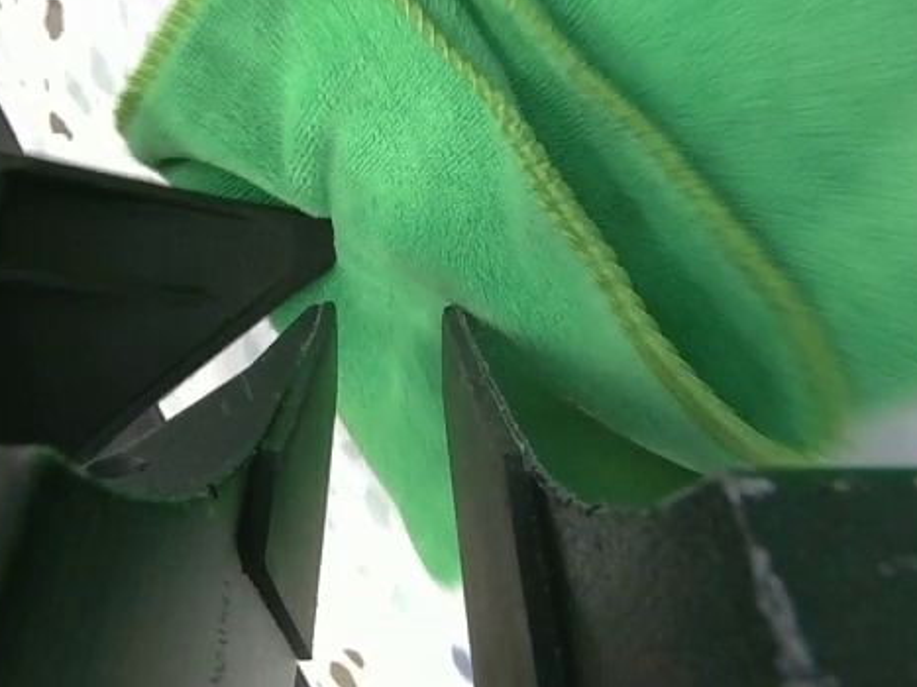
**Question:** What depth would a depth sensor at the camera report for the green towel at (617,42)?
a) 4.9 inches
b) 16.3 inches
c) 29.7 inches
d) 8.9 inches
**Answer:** a)

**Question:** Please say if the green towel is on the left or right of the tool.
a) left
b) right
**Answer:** b)

